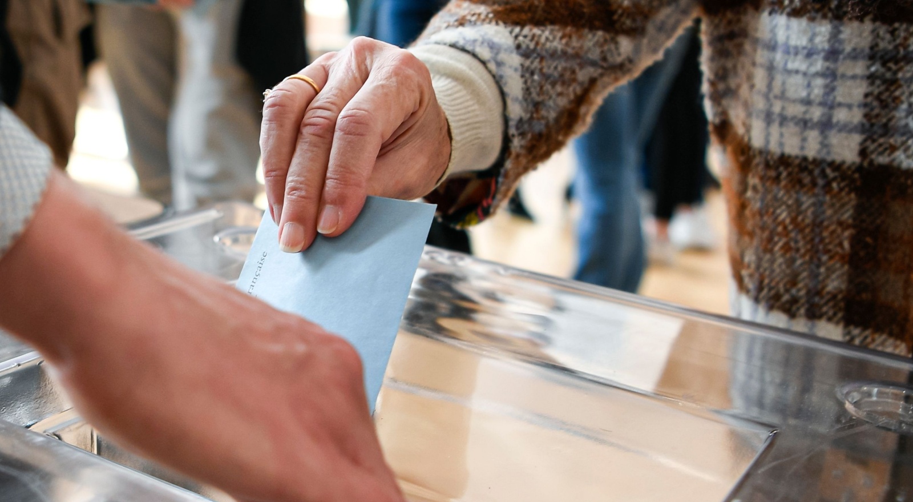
Using depth, how far is the white knit sweater cuff at pixel 465,106 from the folded paper envelope at pixel 347,277? Use metres.
=> A string stretched from the white knit sweater cuff at pixel 465,106 to the folded paper envelope at pixel 347,277 would measure 0.163m.
open gripper how much for the folded paper envelope at pixel 347,277? Use metres.
=> The real width of the folded paper envelope at pixel 347,277 is roughly 0.080m.
Find the distance between the folded paper envelope at pixel 347,277 and the camera. Use metres.
=> The folded paper envelope at pixel 347,277 has a depth from the camera of 0.539m.
Quick one: depth of the white knit sweater cuff at pixel 465,106? Use metres.
=> Relative to the camera, the white knit sweater cuff at pixel 465,106 sits at a depth of 0.661m.
